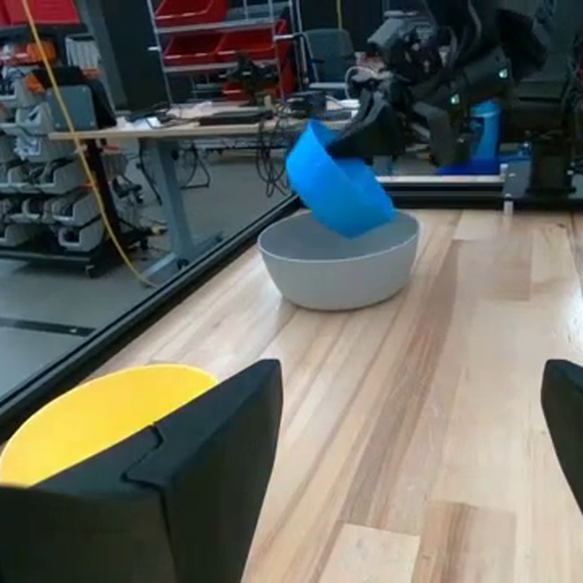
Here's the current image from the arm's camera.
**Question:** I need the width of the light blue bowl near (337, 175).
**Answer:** 4.2 in

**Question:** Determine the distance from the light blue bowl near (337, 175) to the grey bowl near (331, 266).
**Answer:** 3.1 in

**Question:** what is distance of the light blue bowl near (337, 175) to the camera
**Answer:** 17.8 in

